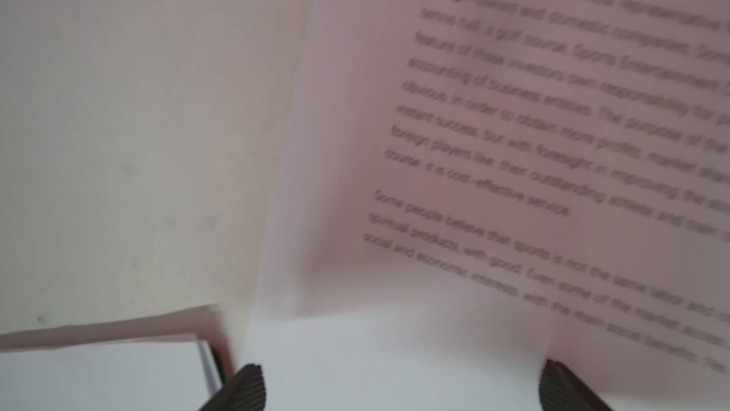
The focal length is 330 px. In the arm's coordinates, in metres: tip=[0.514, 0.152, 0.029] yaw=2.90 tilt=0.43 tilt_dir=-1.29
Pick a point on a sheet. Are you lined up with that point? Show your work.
Sheet: pixel (584, 161)
Going straight down, the gripper lands at: (404, 355)
Gap right in the picture ≈ 0.050 m
Gap up in the picture ≈ 0.059 m
Picture right, in the arm's axes = (cos(yaw), sin(yaw)) = (cos(2.90), sin(2.90)) = (-0.971, 0.239)
Picture up, in the arm's axes = (-sin(yaw), cos(yaw)) = (-0.239, -0.971)
Move = gap right * picture right + gap up * picture up = 0.050 * (-0.971, 0.239) + 0.059 * (-0.239, -0.971) = (-0.063, -0.045) m
Target = tip + move = (0.514, 0.152) + (-0.063, -0.045) = (0.451, 0.107) m
Distance to move = sqrt((-0.063)^2 + (-0.045)^2) = 0.077 m
Lined up (within 0.02 m)? 0.077 >= 0.02, so no
